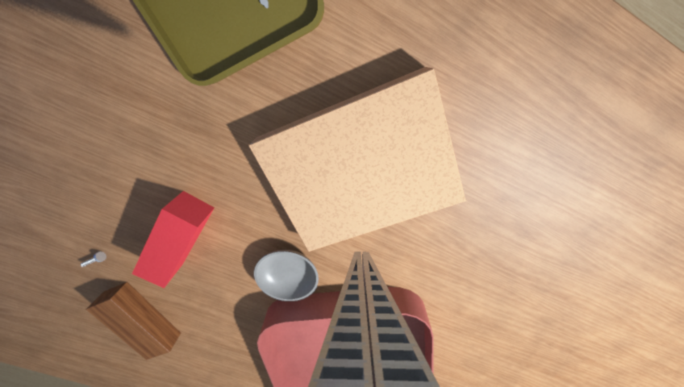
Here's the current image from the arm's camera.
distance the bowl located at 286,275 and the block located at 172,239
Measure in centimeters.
16.2 cm
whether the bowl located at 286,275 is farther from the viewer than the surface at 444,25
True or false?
True
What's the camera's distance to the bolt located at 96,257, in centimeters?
40.6 cm
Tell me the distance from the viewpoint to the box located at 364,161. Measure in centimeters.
31.2 cm
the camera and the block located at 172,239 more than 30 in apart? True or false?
False
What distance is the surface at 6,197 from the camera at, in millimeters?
380 mm
